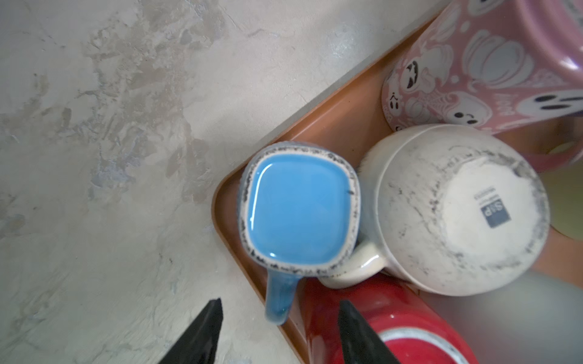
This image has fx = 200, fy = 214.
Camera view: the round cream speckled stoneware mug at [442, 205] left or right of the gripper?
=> Right.
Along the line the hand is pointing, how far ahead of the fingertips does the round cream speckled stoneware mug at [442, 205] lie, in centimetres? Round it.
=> 2cm.
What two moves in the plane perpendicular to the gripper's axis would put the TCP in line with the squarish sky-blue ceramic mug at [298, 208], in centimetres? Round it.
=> Right by 1cm and up by 4cm.
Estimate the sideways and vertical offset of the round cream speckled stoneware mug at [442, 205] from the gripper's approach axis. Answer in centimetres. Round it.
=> Right by 8cm and up by 3cm.
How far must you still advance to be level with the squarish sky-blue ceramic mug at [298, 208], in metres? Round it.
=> 0.01m.
